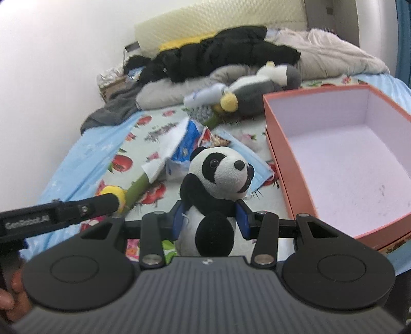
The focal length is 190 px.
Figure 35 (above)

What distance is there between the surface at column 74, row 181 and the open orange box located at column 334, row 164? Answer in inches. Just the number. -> 30.0
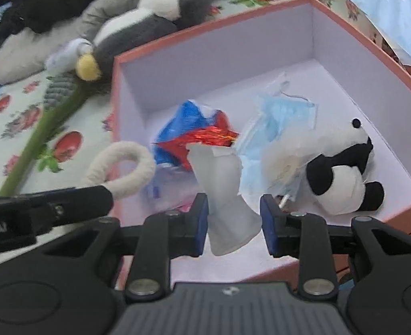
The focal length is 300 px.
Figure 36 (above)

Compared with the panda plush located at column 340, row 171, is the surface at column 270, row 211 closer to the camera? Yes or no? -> yes
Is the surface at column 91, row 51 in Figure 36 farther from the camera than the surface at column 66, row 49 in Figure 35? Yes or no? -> no
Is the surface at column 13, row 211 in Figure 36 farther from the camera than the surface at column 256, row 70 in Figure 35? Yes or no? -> no
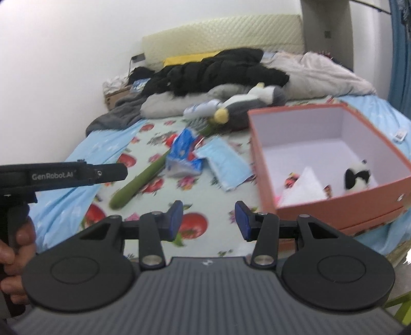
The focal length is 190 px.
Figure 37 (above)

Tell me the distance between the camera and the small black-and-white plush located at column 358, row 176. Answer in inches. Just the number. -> 11.7
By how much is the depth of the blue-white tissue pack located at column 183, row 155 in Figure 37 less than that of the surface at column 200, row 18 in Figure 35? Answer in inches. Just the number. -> 40.4
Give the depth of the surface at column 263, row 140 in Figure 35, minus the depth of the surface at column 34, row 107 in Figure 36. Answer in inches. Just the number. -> -5.7
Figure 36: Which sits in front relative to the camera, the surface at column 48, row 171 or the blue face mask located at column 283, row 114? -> blue face mask located at column 283, row 114
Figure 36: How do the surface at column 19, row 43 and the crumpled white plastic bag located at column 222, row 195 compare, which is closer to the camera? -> crumpled white plastic bag located at column 222, row 195
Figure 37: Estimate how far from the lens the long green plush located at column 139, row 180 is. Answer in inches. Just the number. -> 19.7
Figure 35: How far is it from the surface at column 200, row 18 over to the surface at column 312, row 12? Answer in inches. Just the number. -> 48.4
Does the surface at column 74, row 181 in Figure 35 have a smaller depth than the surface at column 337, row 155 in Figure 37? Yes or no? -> no
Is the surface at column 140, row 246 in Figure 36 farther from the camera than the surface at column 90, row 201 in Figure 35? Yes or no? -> no
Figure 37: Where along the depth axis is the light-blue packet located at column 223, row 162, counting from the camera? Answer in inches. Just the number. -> 20.2
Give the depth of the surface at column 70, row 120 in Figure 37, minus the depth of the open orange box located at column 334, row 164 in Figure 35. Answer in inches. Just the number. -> 40.1
